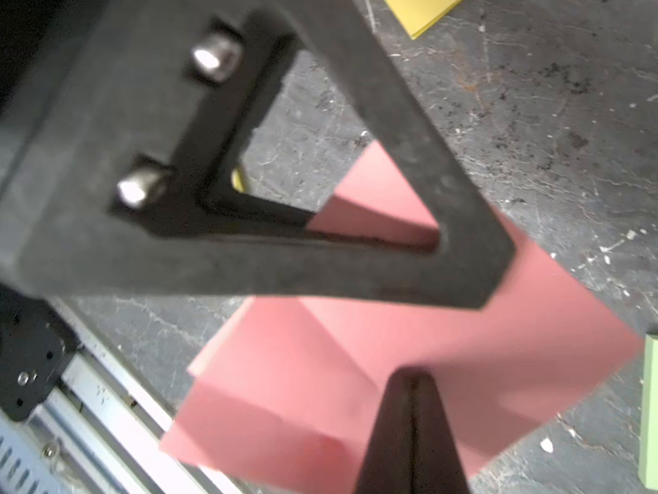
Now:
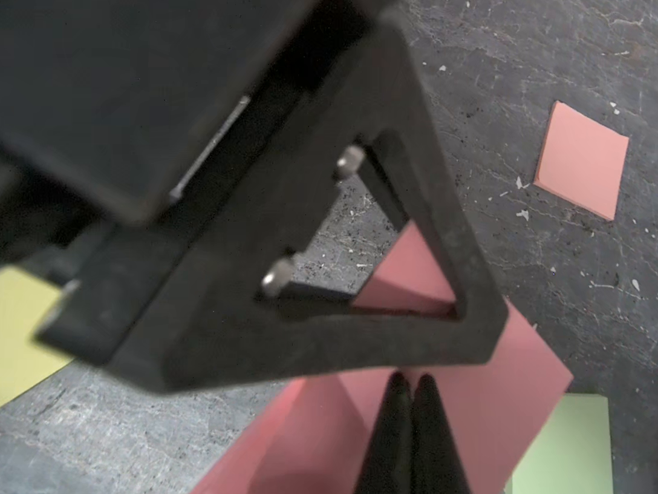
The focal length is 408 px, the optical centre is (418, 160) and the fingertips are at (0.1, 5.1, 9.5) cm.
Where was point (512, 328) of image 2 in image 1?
[527, 270]
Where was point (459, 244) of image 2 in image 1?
[421, 159]
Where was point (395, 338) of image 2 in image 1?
[331, 266]
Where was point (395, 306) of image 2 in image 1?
[357, 230]
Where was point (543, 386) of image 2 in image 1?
[588, 344]
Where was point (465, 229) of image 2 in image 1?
[430, 140]
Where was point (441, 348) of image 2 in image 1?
[403, 284]
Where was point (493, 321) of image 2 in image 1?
[484, 258]
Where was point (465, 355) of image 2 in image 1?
[440, 295]
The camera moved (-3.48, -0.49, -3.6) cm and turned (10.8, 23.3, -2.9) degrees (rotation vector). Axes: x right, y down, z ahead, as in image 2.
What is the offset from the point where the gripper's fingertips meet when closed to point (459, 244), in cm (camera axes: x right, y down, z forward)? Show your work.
Match in image 1: (421, 159)
Lens distortion: small
Corrected for the turn = (421, 159) rotated by (-10.8, -23.3, 2.9) degrees = (242, 237)
Disparity in x = 242 - 459 = -217 px
Pixels from centre = 242 - 418 = -176 px
Depth = (focal length · move right - pixels from centre · move ahead) / disparity = (408 · (-3.48) - (-176) · (-3.6)) / (-217) = (-1419.84 - 633.6) / (-217) = -2053.44 / (-217) = 9.5 cm
Right of the camera ≈ 1.0 cm
Down from the camera ≈ 1.8 cm
From the fingertips = (right, down, depth) - fingertips = (1.0, 1.8, 9.5) - (0.1, 5.1, 9.5) = (0.9, -3.3, 0.0) cm
Between the fingers? no
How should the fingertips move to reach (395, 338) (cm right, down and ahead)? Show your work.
Match in image 1: (331, 266)
Lens distortion: small
Corrected for the turn = (331, 266) rotated by (-10.8, -23.3, 2.9) degrees = (101, 377)
Disparity in x = 101 - 395 = -294 px
Pixels from centre = 101 - 418 = -317 px
Depth = (focal length · move right - pixels from centre · move ahead) / disparity = (408 · (-3.48) - (-317) · (-3.6)) / (-294) = (-1419.84 - 1141.2) / (-294) = -2561.04 / (-294) = 8.7 cm
Right of the camera ≈ -0.5 cm
Down from the camera ≈ 3.5 cm
From the fingertips = (right, down, depth) - fingertips = (-0.5, 3.5, 8.7) - (0.1, 5.1, 9.5) = (-0.6, -1.6, -0.8) cm
Between the fingers? maybe
